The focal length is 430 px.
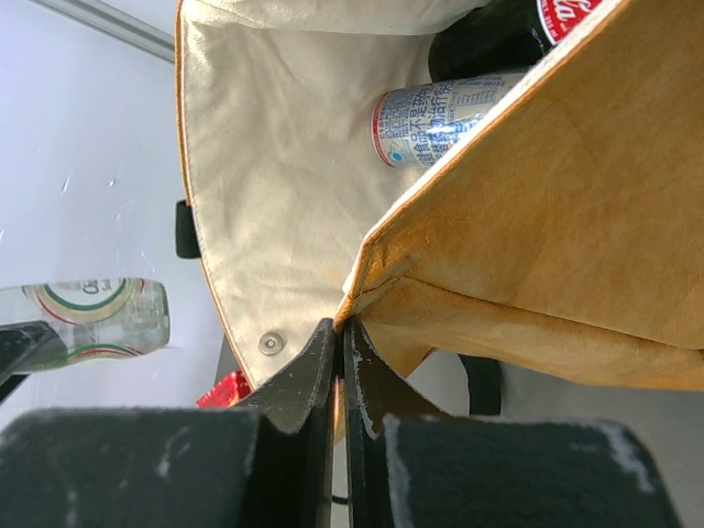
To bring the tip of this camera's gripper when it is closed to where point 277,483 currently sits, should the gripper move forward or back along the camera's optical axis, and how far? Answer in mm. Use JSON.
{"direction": "back", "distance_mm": 109}

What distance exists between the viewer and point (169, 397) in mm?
740

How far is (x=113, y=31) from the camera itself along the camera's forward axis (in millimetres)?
594

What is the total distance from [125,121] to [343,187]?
507 millimetres

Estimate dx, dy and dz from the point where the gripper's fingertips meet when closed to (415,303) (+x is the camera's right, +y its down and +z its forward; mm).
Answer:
(26, -8, 4)

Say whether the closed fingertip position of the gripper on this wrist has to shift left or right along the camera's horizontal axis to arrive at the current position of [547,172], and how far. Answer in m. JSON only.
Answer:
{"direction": "right", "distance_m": 0.070}

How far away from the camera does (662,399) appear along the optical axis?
0.836 feet

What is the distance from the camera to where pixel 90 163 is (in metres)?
0.615

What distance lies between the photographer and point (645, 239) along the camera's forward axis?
0.543 ft

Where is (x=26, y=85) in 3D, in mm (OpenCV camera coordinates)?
(-426, -239, 558)

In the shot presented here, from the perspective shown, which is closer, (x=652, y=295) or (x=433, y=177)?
(x=433, y=177)

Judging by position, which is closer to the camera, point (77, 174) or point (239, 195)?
point (239, 195)

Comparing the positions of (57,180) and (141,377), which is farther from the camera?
(141,377)

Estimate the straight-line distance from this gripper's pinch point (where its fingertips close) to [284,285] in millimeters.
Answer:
119

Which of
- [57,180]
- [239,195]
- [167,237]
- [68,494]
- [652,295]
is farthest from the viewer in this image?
[167,237]

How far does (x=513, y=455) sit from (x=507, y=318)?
14.4cm

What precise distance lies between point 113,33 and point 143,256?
12.65 inches

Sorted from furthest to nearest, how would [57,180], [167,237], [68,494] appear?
[167,237] → [57,180] → [68,494]

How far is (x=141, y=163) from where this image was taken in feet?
2.148

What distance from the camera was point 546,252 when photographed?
16.4 centimetres

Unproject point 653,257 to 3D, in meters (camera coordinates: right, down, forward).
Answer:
(0.119, -0.004, 0.168)

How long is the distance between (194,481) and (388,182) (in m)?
0.267

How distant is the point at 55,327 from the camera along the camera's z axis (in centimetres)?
29.5

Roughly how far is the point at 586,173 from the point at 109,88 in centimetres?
67.1

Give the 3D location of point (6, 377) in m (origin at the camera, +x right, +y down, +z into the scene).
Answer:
(-0.227, 0.072, 0.280)

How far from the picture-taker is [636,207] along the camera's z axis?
16.1 cm
